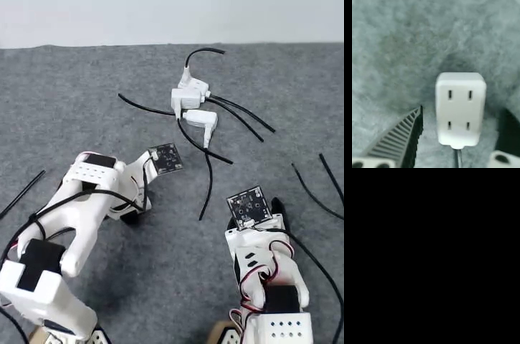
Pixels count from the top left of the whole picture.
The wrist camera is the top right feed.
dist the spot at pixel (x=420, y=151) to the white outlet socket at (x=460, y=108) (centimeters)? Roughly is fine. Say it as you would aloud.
seven centimetres

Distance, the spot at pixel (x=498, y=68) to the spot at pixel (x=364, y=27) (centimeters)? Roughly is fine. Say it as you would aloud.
ten centimetres

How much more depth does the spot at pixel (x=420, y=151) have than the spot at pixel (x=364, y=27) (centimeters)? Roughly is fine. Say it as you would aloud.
three centimetres

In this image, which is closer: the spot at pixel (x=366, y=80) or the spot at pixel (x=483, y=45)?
the spot at pixel (x=483, y=45)

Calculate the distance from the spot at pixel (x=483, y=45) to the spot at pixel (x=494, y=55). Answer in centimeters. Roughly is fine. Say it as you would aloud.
one centimetre

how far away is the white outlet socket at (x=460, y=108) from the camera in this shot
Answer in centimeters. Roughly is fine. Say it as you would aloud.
ten centimetres

